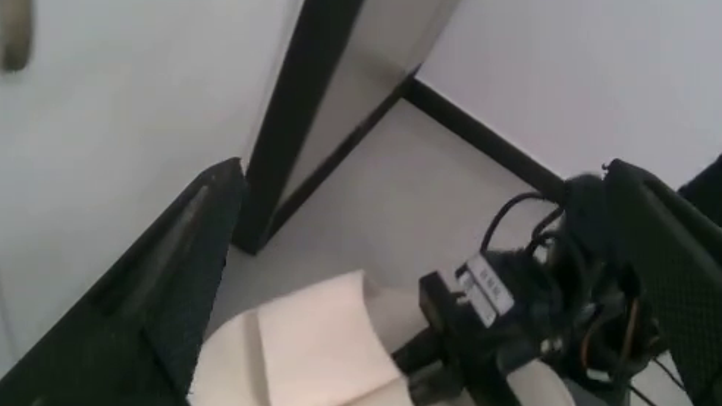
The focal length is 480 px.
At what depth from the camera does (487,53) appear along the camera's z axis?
1155 millimetres

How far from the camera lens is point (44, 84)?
19.0 cm

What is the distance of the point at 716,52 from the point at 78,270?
3.877 feet

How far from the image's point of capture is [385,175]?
114.8 centimetres

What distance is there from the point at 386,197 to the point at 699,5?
2.500ft

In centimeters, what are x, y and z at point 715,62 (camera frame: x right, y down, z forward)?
(75.2, -29.9, 95.6)

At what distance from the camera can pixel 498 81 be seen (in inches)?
46.44

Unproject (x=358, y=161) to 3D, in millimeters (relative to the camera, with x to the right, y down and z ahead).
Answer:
(-3, -98, 1141)

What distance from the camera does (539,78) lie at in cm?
113.2

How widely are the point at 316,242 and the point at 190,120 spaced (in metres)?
0.660

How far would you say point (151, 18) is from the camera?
22.9 cm

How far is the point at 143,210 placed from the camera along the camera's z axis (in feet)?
0.969

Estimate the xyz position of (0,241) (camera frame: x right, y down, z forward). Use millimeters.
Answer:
(-148, 16, 204)

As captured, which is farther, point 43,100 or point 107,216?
point 107,216

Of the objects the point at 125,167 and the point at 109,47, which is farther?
the point at 125,167

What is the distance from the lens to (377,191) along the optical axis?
1.095 meters

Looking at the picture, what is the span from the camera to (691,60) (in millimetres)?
974

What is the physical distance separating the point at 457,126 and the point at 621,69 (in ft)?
1.387

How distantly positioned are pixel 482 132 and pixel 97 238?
1.128m

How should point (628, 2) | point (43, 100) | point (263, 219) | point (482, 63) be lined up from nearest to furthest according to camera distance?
point (43, 100)
point (263, 219)
point (628, 2)
point (482, 63)

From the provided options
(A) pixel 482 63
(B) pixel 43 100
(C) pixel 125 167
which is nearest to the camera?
(B) pixel 43 100

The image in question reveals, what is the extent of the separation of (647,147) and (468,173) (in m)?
0.440
